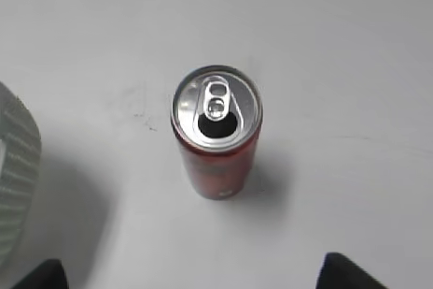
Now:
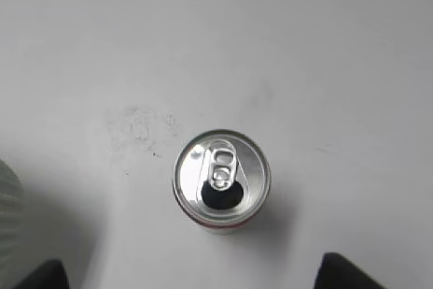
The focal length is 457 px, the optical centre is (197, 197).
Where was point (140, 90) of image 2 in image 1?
[137, 71]
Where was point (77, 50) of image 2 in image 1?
[78, 37]
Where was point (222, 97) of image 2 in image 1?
hidden
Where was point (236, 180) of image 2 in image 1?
[230, 111]
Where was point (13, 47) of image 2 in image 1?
[17, 37]
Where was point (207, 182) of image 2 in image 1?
[203, 114]
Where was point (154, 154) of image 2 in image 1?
[150, 129]
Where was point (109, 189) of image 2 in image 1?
[109, 163]
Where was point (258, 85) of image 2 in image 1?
[248, 63]
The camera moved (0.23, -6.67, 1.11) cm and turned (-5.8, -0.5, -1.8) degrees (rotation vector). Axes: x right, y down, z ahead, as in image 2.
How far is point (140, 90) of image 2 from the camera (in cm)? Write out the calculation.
In image 1: (137, 71)
Lens distortion: small
Corrected for the turn = (137, 71) rotated by (5.8, 0.5, 1.8) degrees = (144, 18)
Disparity in y = 18 - 90 = -72 px
Pixels from centre = 18 - 197 = -179 px
Depth = (focal length · move down - pixels from centre · move ahead) / disparity = (457 · (-6.67) - (-179) · 1.11) / (-72) = (-3048.19 - (-198.69)) / (-72) = -2849.5 / (-72) = 39.6 cm
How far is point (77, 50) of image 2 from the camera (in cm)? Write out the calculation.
In image 1: (78, 37)
Lens distortion: small
Corrected for the turn = (78, 37) rotated by (5.8, 0.5, 1.8) degrees = (83, -20)
Disparity in y = -20 - 50 = -70 px
Pixels from centre = -20 - 197 = -217 px
Depth = (focal length · move down - pixels from centre · move ahead) / disparity = (457 · (-6.67) - (-217) · 1.11) / (-70) = (-3048.19 - (-240.87)) / (-70) = -2807.32 / (-70) = 40.1 cm
